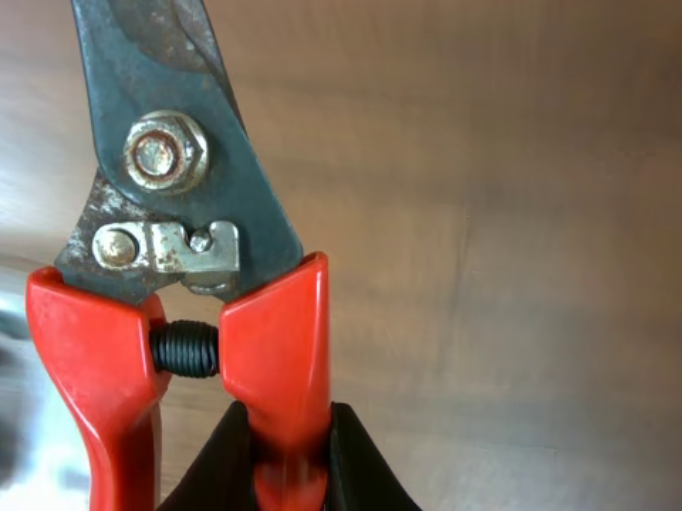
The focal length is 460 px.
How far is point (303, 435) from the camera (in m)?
0.08
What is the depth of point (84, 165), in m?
0.25
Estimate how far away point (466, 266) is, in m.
0.25
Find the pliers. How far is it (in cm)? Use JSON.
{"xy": [185, 224], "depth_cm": 7.9}
